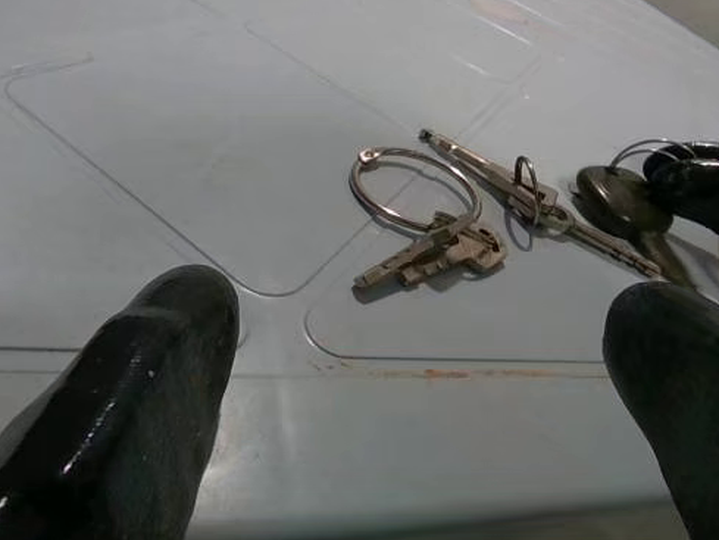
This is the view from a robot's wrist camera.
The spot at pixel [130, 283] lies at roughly 5.0 inches from the camera.
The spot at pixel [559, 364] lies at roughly 5.6 inches from the camera.
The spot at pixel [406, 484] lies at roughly 4.3 inches from the camera.
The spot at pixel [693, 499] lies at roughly 3.1 inches from the camera.
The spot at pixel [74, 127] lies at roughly 6.5 inches from the camera.
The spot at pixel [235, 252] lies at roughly 5.7 inches from the camera.
